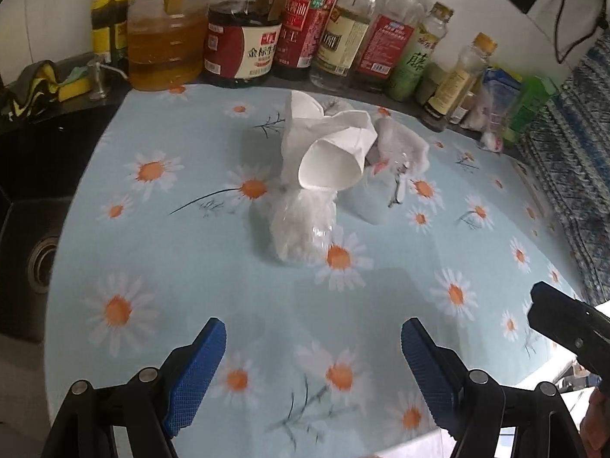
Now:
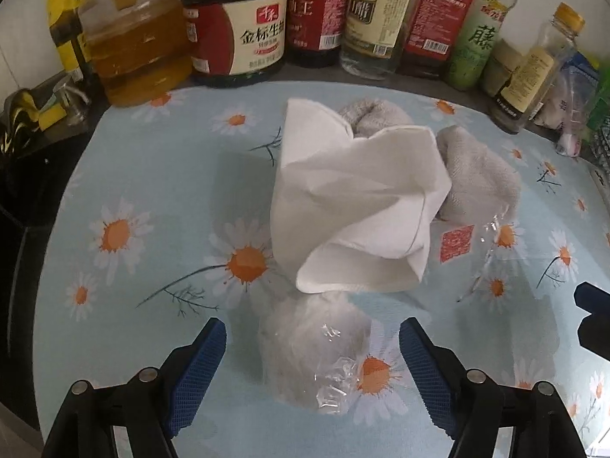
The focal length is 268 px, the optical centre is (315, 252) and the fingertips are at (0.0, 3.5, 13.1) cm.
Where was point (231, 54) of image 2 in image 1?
[239, 63]
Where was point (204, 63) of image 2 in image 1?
[217, 67]
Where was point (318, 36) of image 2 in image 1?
[298, 57]
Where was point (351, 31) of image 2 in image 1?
[321, 56]
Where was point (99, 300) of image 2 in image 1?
[135, 212]
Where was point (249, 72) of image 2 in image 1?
[247, 78]
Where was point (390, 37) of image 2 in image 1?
[347, 61]
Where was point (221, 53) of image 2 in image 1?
[233, 61]
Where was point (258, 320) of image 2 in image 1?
[262, 218]
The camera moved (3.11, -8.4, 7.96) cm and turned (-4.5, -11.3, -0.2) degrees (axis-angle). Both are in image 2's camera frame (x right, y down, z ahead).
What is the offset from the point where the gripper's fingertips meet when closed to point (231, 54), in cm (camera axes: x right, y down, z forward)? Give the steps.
Same point in image 1: (239, 63)
Lens distortion: too large to triangulate
Estimated depth ≈ 18.2 cm
Right of the camera ≈ -7.5 cm
Down from the camera ≈ -17.6 cm
Offset = (right, down, depth) - fingertips = (-7.5, -17.6, 18.2) - (0.0, 3.5, 13.1) = (-7.5, -21.1, 5.1) cm
Would the fingertips close on that exact spot? no
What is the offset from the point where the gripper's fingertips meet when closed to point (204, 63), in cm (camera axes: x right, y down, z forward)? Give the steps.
Same point in image 1: (217, 67)
Lens distortion: significant, but it mostly cancels in the depth
Corrected for the turn = (217, 67) rotated by (4.5, 11.3, 0.2) degrees = (270, 45)
Parallax in x = 270 - 204 = 66 px
Pixels from centre = 270 - 315 = -45 px
Depth = (focal length * move right - pixels from centre * move ahead) / parallax = (268 * 3.11 - (-45) * 7.96) / 66 = (833.48 - (-358.2)) / 66 = 1191.68 / 66 = 18.1 cm
Right of the camera ≈ -10.0 cm
Down from the camera ≈ -17.1 cm
Offset = (right, down, depth) - fingertips = (-10.0, -17.1, 18.1) - (0.0, 3.5, 13.1) = (-10.0, -20.6, 5.0) cm
Would the fingertips close on that exact spot? no
